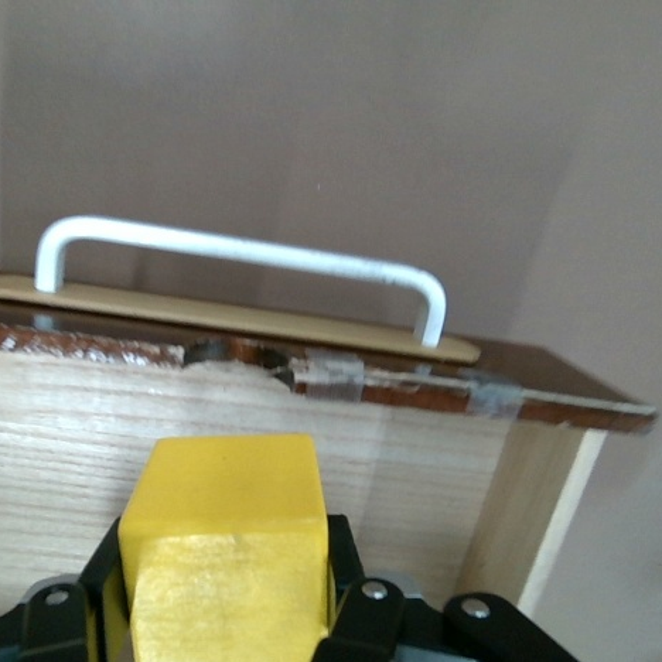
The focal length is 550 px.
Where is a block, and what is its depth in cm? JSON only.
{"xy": [222, 559], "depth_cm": 12.2}
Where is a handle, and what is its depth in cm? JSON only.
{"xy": [234, 255], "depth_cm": 21.5}
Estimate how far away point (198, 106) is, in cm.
32.3
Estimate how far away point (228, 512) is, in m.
0.125
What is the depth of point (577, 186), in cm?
35.6
